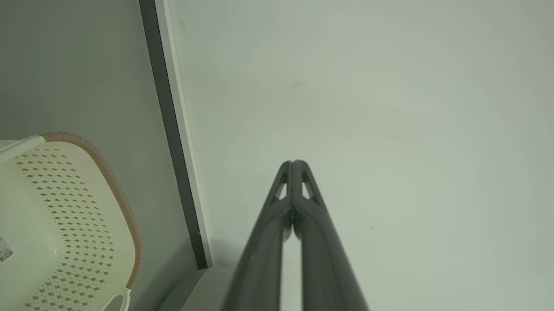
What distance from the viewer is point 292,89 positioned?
21.18 inches

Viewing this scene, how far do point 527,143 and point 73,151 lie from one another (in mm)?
781

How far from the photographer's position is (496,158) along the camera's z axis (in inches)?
18.51

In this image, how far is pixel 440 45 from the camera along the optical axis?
1.405 ft

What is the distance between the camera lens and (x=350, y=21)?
457 millimetres

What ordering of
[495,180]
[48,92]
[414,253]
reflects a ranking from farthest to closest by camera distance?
[414,253]
[495,180]
[48,92]

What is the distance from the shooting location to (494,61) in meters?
0.410

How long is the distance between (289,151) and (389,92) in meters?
0.256

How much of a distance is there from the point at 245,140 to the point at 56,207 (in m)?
0.379

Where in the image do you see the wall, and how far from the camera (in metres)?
(393, 97), 0.483 metres

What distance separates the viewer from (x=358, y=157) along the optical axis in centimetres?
54.9

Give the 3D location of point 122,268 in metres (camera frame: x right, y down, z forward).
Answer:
(-0.255, 0.186, 0.397)

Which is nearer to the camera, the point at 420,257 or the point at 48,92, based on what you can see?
the point at 48,92

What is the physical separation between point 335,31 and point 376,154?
0.273 m

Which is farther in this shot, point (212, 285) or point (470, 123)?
point (212, 285)

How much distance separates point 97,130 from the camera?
0.459 metres

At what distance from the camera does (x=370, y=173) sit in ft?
1.816

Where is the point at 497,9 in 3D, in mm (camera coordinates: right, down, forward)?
(377, -253, 382)
